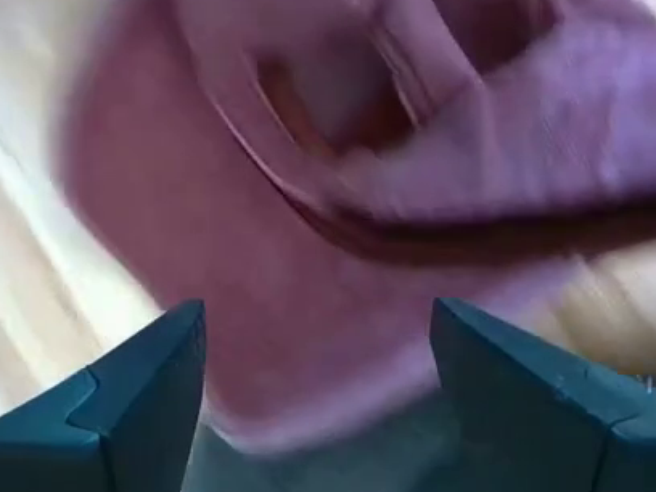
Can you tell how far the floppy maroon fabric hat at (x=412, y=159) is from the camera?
Depth: 18.3 cm.

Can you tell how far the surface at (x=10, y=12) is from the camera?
Depth: 21.7 cm.

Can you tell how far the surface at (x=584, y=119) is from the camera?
Depth: 16.7 cm.

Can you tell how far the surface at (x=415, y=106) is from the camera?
Depth: 18.6 cm.

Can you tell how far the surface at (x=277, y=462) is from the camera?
Depth: 22.7 cm.

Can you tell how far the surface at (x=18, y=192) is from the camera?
Depth: 23.0 cm.

